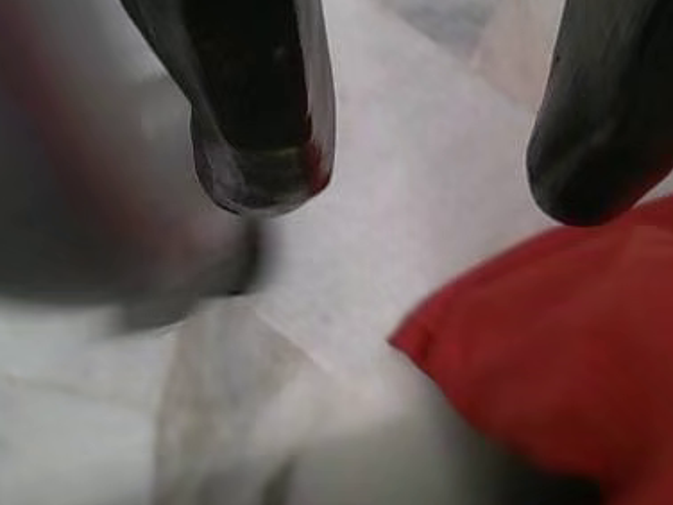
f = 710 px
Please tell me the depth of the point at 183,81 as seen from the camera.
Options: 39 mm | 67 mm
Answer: 67 mm
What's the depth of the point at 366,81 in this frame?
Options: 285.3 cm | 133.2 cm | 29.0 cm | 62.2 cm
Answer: 62.2 cm
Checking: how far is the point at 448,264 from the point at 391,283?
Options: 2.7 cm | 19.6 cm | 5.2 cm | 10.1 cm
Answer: 5.2 cm
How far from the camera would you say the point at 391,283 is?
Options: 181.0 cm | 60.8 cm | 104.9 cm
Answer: 60.8 cm
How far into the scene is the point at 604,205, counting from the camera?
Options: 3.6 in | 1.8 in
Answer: 3.6 in
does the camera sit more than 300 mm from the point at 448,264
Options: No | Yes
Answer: Yes
